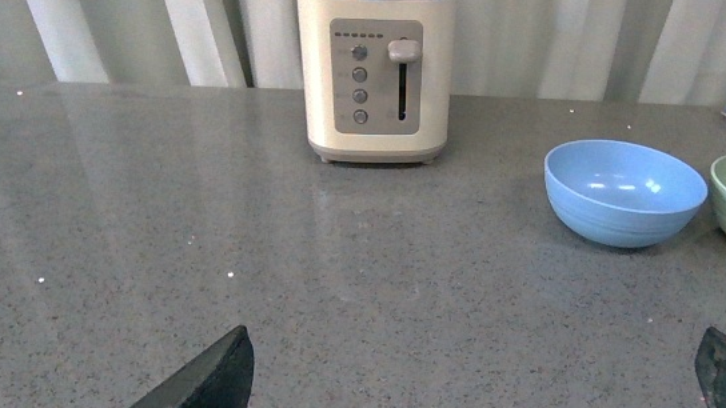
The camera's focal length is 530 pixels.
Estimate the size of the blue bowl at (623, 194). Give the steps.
Actual size ≈ 13.1 cm
Edges: (547, 194), (706, 194)
Size in the image = 706 - 547 = 159 px
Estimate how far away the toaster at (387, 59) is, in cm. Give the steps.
Actual size ≈ 14.3 cm
Edges: (303, 59), (451, 59)
Size in the image = 451 - 303 = 148 px
Depth = focal length · actual size / size in the image = 530 · 14.3 / 148 = 51.2 cm
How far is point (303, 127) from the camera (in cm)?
67.2
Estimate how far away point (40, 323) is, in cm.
36.0
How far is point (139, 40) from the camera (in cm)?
77.0
